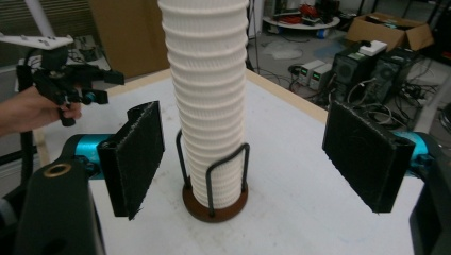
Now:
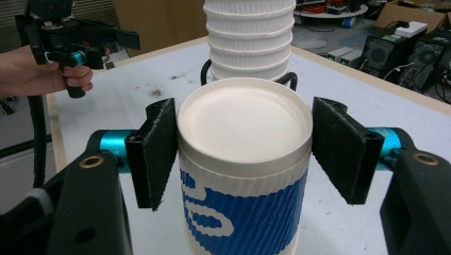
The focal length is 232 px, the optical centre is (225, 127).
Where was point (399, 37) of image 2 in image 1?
[362, 55]
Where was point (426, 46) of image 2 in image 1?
[385, 64]
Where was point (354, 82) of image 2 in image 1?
[309, 120]
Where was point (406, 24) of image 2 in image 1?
[369, 44]
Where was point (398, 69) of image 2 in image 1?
[362, 84]
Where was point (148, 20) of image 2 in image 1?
[128, 30]
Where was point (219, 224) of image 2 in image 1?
out of view
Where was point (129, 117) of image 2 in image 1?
hidden
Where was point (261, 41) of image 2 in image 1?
[218, 132]
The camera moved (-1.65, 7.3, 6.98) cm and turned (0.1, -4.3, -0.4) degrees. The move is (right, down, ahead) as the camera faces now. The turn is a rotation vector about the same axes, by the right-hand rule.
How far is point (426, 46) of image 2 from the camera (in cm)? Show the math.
Match in image 1: (385, 64)
Lens distortion: small
Corrected for the turn = (385, 64) rotated by (-0.1, 4.3, 0.4) degrees = (413, 62)
Parallax in y = 62 - 46 = 16 px
Pixels from centre = 62 - 127 = -65 px
Depth = (focal length × move down - pixels from centre × move ahead) / parallax = (232 × 7.3 - (-65) × 6.98) / 16 = (1693.6 - (-453.7)) / 16 = 2147.3 / 16 = 134.2 cm
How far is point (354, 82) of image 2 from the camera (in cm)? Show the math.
Match in image 1: (309, 120)
Lens distortion: small
Corrected for the turn = (309, 120) rotated by (-0.1, 4.3, 0.4) degrees = (329, 121)
Parallax in y = 121 - 82 = 39 px
Pixels from centre = 121 - 127 = -6 px
Depth = (focal length × move down - pixels from centre × move ahead) / parallax = (232 × 7.3 - (-6) × 6.98) / 39 = (1693.6 - (-41.88)) / 39 = 1735.48 / 39 = 44.5 cm
